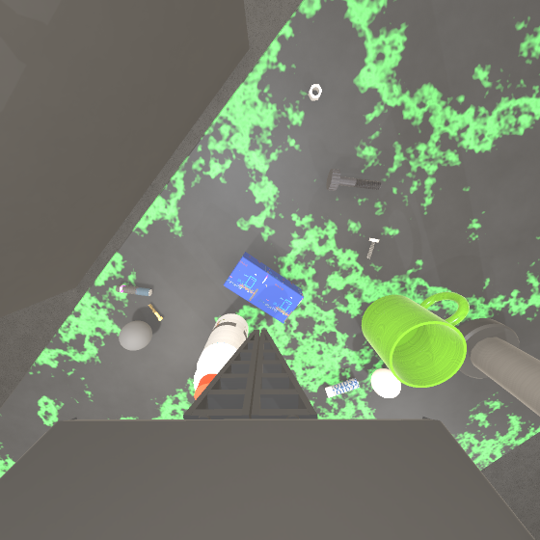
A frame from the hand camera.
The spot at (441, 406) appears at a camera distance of 370 mm.
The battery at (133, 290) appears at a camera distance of 306 mm.
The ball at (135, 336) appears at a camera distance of 295 mm.
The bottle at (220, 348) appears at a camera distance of 244 mm.
